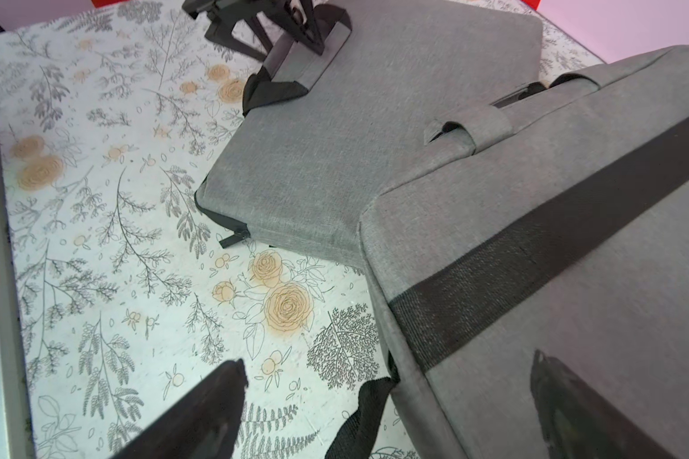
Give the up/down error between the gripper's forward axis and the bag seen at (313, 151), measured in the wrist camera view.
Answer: 5 mm up.
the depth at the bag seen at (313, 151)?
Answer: 289 mm.
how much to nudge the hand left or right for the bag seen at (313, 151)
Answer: 73 mm to the left.
